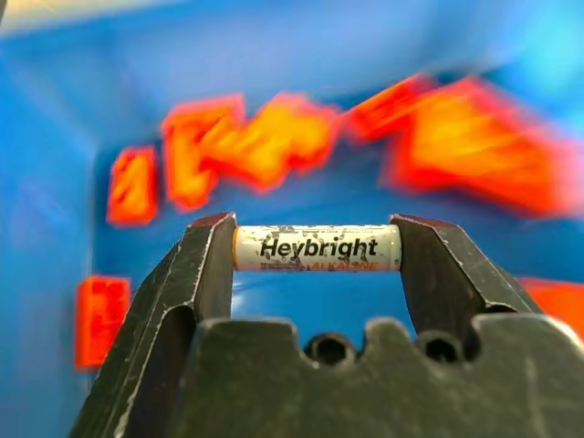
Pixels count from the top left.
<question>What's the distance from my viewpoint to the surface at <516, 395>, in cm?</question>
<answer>4.6 cm</answer>
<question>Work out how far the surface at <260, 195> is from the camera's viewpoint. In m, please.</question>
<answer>0.155 m</answer>
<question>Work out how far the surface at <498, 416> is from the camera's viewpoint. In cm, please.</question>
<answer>4.3 cm</answer>
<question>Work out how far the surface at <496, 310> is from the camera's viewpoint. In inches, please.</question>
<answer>2.4 in</answer>
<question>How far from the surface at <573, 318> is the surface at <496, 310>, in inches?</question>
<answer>2.3 in</answer>
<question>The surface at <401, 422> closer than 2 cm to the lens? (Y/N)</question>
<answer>N</answer>
